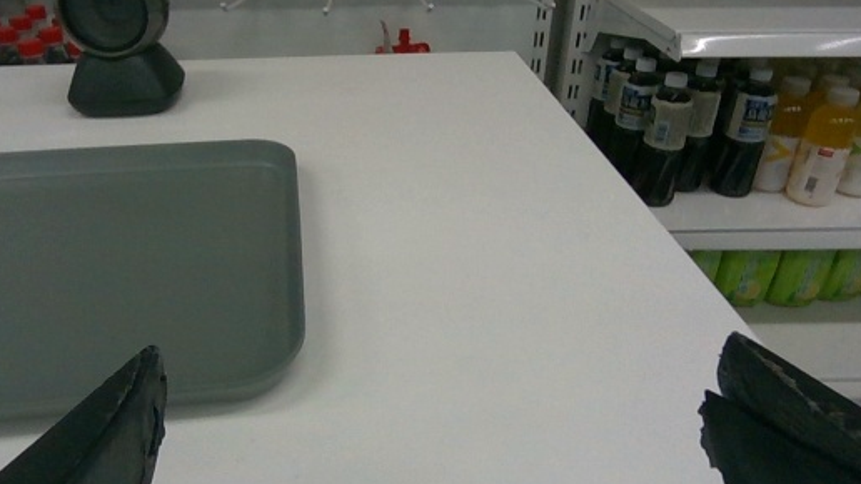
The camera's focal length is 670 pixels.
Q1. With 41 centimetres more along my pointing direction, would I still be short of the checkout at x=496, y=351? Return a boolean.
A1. false

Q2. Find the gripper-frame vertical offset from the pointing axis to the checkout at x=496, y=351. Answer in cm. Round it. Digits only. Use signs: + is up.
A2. -16

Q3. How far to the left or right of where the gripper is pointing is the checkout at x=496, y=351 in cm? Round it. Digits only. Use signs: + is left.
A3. -5

